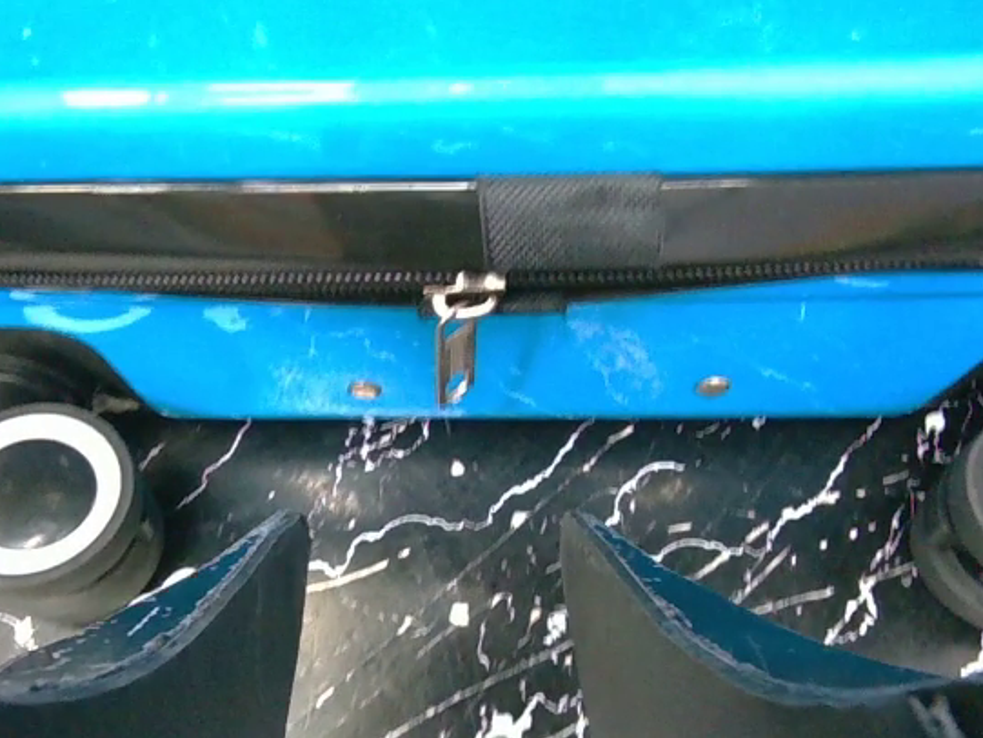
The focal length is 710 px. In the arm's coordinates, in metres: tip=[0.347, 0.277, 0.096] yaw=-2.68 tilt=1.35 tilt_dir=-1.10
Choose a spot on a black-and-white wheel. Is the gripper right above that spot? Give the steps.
Black-and-white wheel: at (39, 506)
Spot straight below the gripper: (448, 622)
Error right in the image: about -0.109 m
Error up in the image: about 0.021 m
Image right, in the arm's axes = (cos(yaw), sin(yaw)) = (cos(-2.68), sin(-2.68)) = (-0.895, -0.445)
Image up, in the arm's axes = (-sin(yaw), cos(yaw)) = (0.445, -0.895)
Move = error right * image right + error up * image up = -0.109 * (-0.895, -0.445) + 0.021 * (0.445, -0.895) = (0.107, 0.030) m
New position = tip + move = (0.347, 0.277) + (0.107, 0.030) = (0.454, 0.307) m
Distance to move = sqrt(0.107^2 + 0.030^2) = 0.111 m
Lined up (within 0.02 m)? 0.111 >= 0.02, so no
